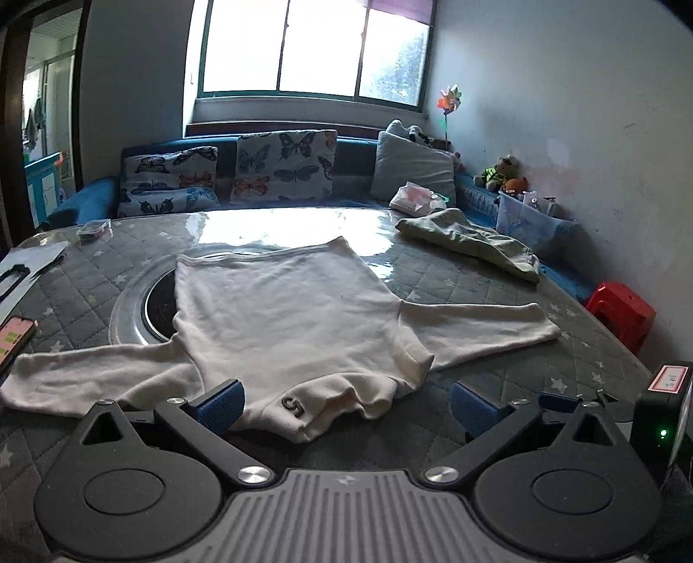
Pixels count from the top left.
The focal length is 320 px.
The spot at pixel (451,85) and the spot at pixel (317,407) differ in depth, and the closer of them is the spot at pixel (317,407).
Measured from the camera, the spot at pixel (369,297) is 0.42 m away.
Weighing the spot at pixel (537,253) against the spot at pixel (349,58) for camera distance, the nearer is the spot at pixel (537,253).
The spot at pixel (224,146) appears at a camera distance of 1.65 m.
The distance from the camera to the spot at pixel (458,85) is 2.13 m.
